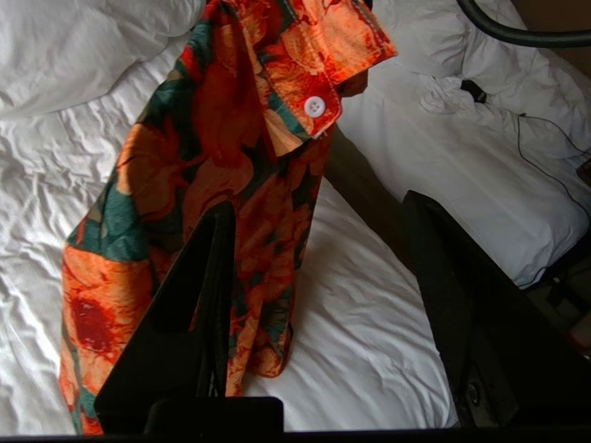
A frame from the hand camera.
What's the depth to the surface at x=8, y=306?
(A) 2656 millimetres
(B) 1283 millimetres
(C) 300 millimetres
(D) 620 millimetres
(D)
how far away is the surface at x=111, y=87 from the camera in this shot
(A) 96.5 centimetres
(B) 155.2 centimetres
(A)
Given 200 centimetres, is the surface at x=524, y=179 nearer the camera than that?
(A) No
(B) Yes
(B)
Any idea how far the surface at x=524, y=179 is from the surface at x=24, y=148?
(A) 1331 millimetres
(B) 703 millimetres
(A)
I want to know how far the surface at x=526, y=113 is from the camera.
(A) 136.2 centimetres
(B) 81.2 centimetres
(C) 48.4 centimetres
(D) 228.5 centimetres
(A)
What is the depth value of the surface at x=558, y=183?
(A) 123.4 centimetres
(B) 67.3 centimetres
(A)
